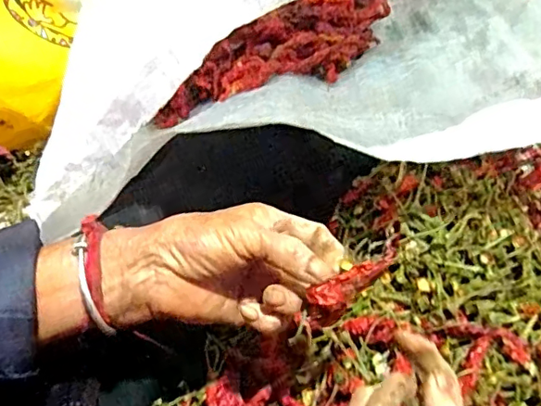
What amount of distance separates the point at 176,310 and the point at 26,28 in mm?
354

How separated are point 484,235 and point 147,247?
0.891 ft

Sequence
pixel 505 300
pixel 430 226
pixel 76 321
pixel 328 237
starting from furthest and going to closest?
1. pixel 430 226
2. pixel 505 300
3. pixel 328 237
4. pixel 76 321

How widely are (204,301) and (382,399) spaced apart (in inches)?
4.58

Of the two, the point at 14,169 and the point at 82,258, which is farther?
the point at 14,169

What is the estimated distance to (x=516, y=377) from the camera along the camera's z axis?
364 mm

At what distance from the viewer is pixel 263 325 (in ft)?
0.992

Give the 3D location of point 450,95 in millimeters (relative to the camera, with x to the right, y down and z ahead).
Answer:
(154, -92, 458)

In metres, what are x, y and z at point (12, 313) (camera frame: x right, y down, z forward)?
(-0.139, 0.060, 0.280)

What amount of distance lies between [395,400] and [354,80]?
31.5 centimetres

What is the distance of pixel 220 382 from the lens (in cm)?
38.0

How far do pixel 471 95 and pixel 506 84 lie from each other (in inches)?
1.08

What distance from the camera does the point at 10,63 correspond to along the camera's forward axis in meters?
0.487

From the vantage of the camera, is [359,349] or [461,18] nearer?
[359,349]

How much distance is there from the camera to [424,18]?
24.55 inches

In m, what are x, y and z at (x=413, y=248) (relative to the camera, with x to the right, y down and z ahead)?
(0.116, 0.037, 0.433)

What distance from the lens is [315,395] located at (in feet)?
1.238

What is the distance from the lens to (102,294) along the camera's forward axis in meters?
0.291

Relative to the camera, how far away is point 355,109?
0.451 m

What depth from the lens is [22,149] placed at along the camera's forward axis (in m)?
0.550

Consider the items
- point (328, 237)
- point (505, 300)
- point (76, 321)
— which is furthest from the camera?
point (505, 300)

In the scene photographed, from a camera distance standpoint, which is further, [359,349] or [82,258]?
[359,349]

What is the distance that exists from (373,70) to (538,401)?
12.58 inches
